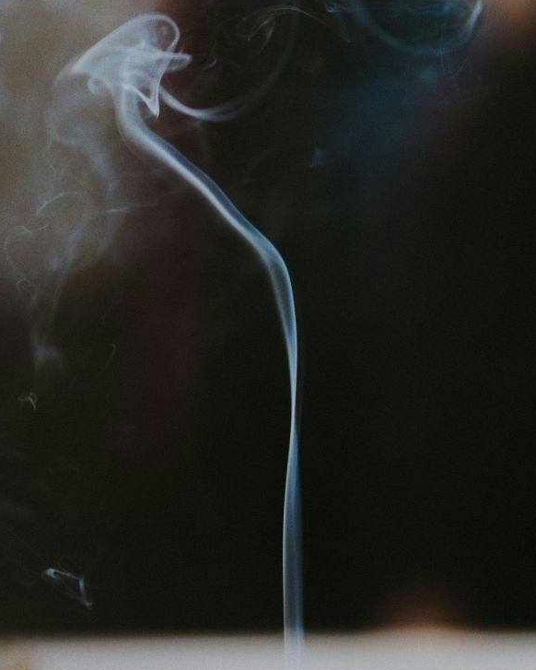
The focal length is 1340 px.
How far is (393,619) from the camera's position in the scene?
53.5 inches

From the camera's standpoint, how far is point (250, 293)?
1321mm

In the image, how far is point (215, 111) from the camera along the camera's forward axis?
3.75 feet

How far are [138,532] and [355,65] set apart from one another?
498mm

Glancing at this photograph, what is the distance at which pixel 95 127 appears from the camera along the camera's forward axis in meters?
1.08

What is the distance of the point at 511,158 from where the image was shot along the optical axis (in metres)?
1.34

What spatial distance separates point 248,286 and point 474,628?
42 cm

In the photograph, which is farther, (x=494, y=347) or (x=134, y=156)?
(x=494, y=347)

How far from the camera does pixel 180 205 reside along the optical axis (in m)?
1.29

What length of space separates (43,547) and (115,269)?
314 millimetres

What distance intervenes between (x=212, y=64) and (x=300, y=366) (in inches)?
15.7

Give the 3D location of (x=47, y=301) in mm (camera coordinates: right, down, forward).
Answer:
(-215, -31, 1344)

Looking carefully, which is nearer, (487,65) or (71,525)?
(71,525)

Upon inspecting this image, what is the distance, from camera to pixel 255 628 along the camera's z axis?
52.8 inches

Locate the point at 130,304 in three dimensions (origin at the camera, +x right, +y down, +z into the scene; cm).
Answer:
(-13, -3, 132)

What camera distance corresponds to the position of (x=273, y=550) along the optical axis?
134cm

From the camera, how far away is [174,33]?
1.14 meters

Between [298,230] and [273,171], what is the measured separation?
6 centimetres

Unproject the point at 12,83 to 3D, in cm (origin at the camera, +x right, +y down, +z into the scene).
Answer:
(-23, -23, 127)

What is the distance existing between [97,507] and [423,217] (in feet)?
1.40
